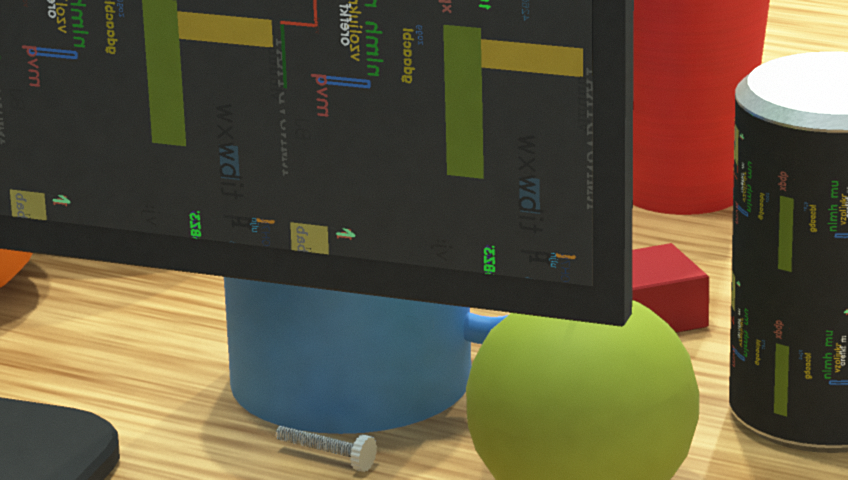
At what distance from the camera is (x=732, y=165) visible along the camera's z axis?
1089 mm

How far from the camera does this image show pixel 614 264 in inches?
28.94

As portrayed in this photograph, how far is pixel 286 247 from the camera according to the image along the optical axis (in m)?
0.768

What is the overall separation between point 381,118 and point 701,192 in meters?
0.369

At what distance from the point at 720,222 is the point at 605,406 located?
0.270m

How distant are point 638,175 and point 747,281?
0.205m

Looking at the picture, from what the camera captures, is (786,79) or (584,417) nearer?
(584,417)

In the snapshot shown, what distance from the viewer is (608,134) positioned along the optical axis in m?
0.720

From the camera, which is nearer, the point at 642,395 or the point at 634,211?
the point at 642,395

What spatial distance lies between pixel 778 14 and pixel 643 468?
525 millimetres

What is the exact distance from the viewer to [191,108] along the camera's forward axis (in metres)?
0.761

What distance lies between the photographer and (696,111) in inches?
42.12

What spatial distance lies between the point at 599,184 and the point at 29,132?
0.566 ft

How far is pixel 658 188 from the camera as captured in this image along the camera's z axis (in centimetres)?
109.0

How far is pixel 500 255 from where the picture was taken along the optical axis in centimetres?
74.5

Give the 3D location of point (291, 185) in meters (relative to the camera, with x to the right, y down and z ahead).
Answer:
(-0.037, -0.015, 0.759)

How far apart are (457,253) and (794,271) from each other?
16.8 cm

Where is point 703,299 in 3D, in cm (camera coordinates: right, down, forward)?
(10.3, 2.2, 98.9)

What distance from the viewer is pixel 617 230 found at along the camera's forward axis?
73.1cm

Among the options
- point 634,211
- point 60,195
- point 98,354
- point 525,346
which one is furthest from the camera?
point 634,211

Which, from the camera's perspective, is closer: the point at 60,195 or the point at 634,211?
the point at 60,195

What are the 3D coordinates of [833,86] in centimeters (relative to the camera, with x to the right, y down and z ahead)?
(13.4, -5.0, 87.7)

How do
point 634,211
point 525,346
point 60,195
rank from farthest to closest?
point 634,211
point 525,346
point 60,195
